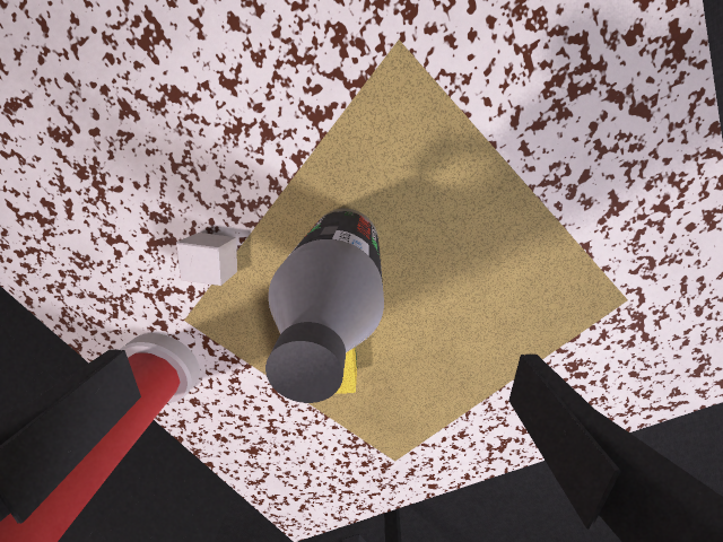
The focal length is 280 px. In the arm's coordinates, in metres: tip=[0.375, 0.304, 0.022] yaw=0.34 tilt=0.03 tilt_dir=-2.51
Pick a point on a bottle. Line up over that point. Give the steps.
Bottle: at (324, 302)
Going straight down, the gripper lands at: (344, 281)
Error right in the picture ~ -0.008 m
Error up in the picture ~ -0.005 m
Picture right, in the arm's axes = (cos(yaw), sin(yaw)) = (cos(0.34), sin(0.34)) = (0.943, 0.333)
Picture up, in the arm's axes = (-sin(yaw), cos(yaw)) = (-0.333, 0.943)
Move = error right * picture right + error up * picture up = -0.008 * (0.943, 0.333) + (-0.005) * (-0.333, 0.943) = (-0.006, -0.007) m
Target = tip + move = (0.375, 0.304) + (-0.006, -0.007) = (0.369, 0.297) m
Length of the move = sqrt((-0.006)**2 + (-0.007)**2) = 0.009 m
Lined up already (within 0.02 m)? 0.009 < 0.02, so yes
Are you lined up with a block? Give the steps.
Block: at (207, 259)
Going straight down, the gripper lands at: (344, 281)
Error right in the picture ~ -0.133 m
Error up in the picture ~ -0.028 m (measured parallel to the ground, though from here the point appears above the landing spot)
Picture right, in the arm's axes = (cos(yaw), sin(yaw)) = (cos(0.34), sin(0.34)) = (0.943, 0.333)
Picture up, in the arm's axes = (-sin(yaw), cos(yaw)) = (-0.333, 0.943)
Move = error right * picture right + error up * picture up = -0.133 * (0.943, 0.333) + (-0.028) * (-0.333, 0.943) = (-0.116, -0.071) m
Target = tip + move = (0.375, 0.304) + (-0.116, -0.071) = (0.259, 0.233) m
Length of the move = sqrt((-0.116)**2 + (-0.071)**2) = 0.136 m
Lined up (within 0.02 m)? 0.136 >= 0.02, so no
